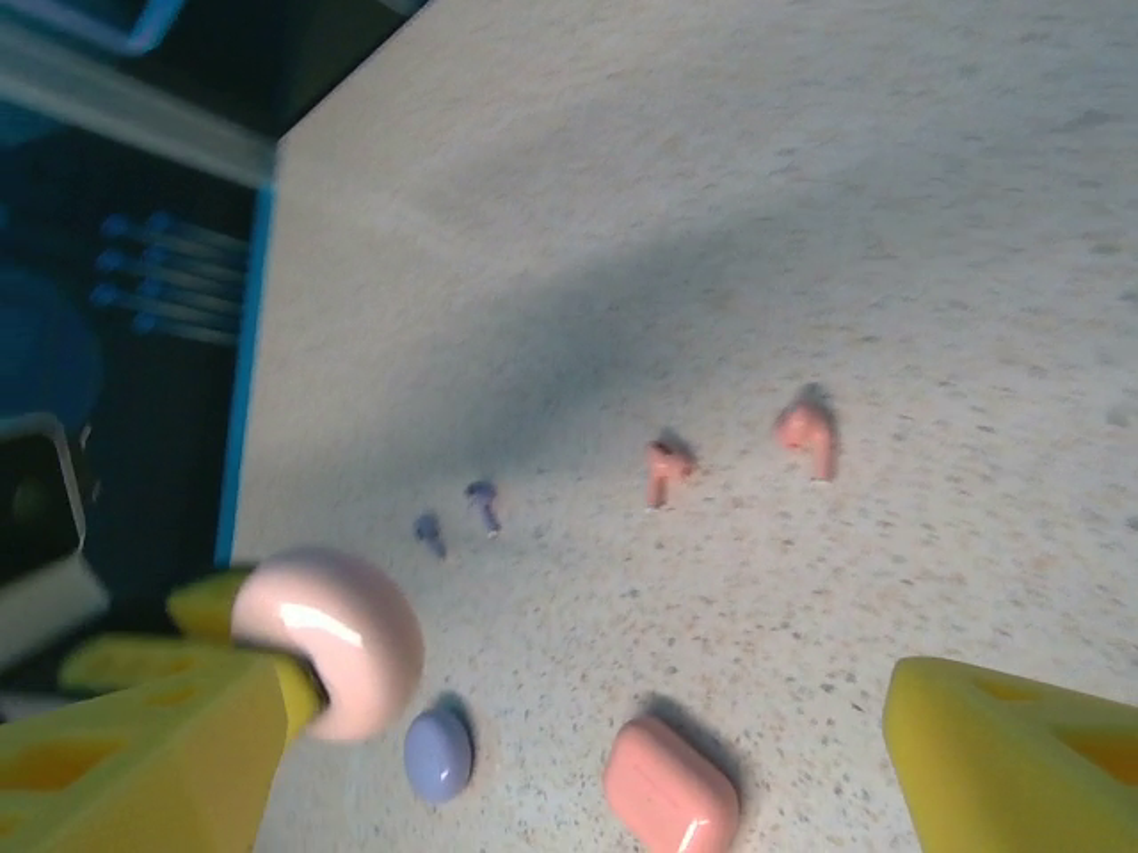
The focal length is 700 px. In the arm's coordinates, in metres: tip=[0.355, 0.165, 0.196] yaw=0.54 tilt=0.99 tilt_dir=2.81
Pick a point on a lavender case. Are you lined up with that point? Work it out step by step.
Lavender case: at (440, 756)
Where the gripper would land if it went straight down: (986, 635)
Error right in the image ~ -0.272 m
Error up in the image ~ -0.071 m
Image right, in the arm's axes = (cos(yaw), sin(yaw)) = (cos(0.54), sin(0.54)) = (0.858, 0.514)
Image up, in the arm's axes = (-sin(yaw), cos(yaw)) = (-0.514, 0.858)
Move = error right * image right + error up * image up = -0.272 * (0.858, 0.514) + (-0.071) * (-0.514, 0.858) = (-0.197, -0.201) m
New position = tip + move = (0.355, 0.165) + (-0.197, -0.201) = (0.158, -0.036) m
Length of the move = sqrt((-0.197)**2 + (-0.201)**2) = 0.281 m
Lined up (within 0.02 m)? 0.281 >= 0.02, so no
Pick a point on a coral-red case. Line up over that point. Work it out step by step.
Coral-red case: at (671, 786)
Where the gripper would land if it went straight down: (986, 635)
Error right in the image ~ -0.113 m
Error up in the image ~ -0.060 m
Image right, in the arm's axes = (cos(yaw), sin(yaw)) = (cos(0.54), sin(0.54)) = (0.858, 0.514)
Image up, in the arm's axes = (-sin(yaw), cos(yaw)) = (-0.514, 0.858)
Move = error right * image right + error up * image up = -0.113 * (0.858, 0.514) + (-0.060) * (-0.514, 0.858) = (-0.066, -0.110) m
New position = tip + move = (0.355, 0.165) + (-0.066, -0.110) = (0.289, 0.055) m
Length of the move = sqrt((-0.066)**2 + (-0.110)**2) = 0.128 m
Lined up before moving (within 0.02 m)? 0.128 >= 0.02, so no
